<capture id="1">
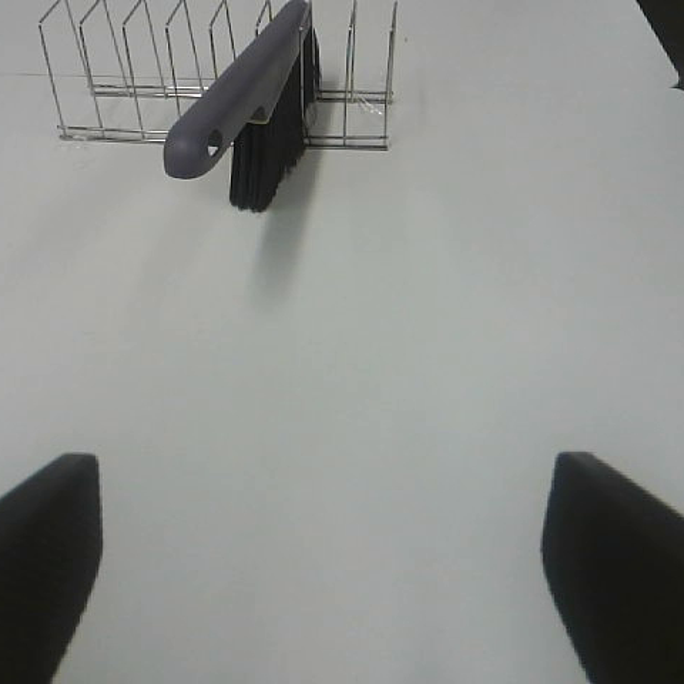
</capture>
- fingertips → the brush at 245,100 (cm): 39.5
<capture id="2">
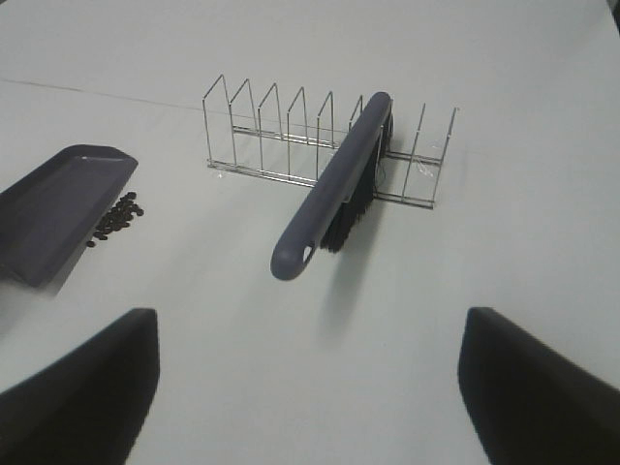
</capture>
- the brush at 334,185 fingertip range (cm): 33.6
